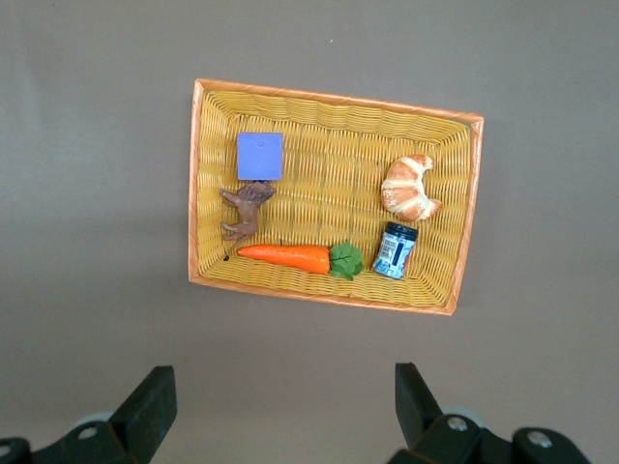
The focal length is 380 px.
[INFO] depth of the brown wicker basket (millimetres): 564
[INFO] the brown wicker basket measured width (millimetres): 397
